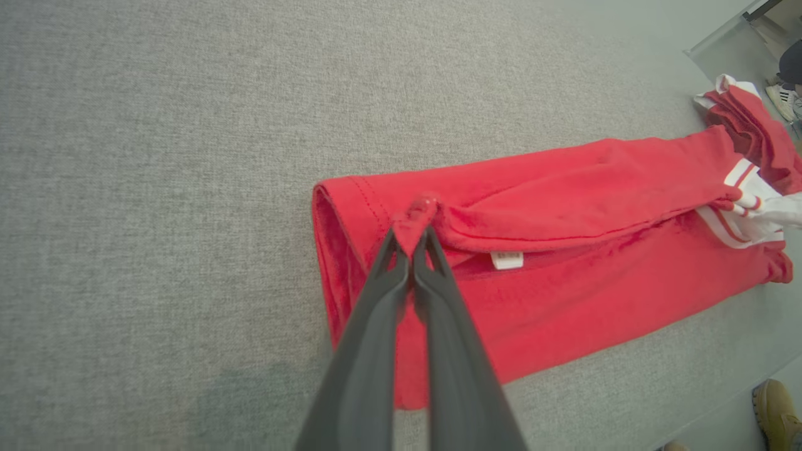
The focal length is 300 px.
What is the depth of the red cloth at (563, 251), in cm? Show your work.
True size: about 13.1 cm
Opposite edges: (542, 152), (586, 354)
Size in the image = sqrt((586 - 542)^2 + (354 - 152)^2) = 207 px
Distance from the camera = focal length * true size / size in the image = 300 * 13.1 / 207 = 19.0 cm
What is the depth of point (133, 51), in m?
0.145
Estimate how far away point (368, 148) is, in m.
0.170
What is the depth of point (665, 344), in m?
0.209
